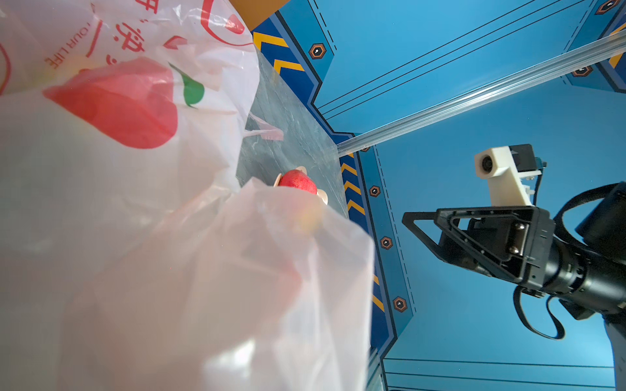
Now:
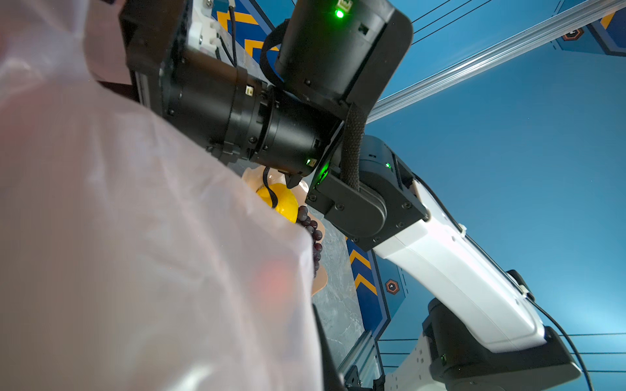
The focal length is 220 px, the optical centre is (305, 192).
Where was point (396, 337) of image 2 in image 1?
[402, 356]
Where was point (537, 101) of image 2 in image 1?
[548, 131]
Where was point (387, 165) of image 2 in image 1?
moved
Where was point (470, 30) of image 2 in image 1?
[483, 62]
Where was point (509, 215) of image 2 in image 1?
hidden
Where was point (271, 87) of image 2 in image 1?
moved
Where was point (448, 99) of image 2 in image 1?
[460, 124]
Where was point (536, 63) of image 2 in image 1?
[546, 96]
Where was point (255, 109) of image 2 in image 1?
moved
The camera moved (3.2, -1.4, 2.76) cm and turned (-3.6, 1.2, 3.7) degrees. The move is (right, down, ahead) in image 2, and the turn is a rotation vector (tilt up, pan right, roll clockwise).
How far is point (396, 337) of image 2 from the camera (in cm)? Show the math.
In image 1: (402, 356)
Lens distortion: small, but non-square pixels can throw off triangulation
Depth by eye ≈ 72.9 cm
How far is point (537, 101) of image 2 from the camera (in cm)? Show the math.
In image 1: (548, 131)
Lens distortion: small
Corrected for the turn = (548, 131) rotated by (3.6, -1.2, -3.7) degrees = (538, 102)
Disparity in x = 538 - 537 = 1 px, too small to triangulate
Depth by eye ≈ 65.6 cm
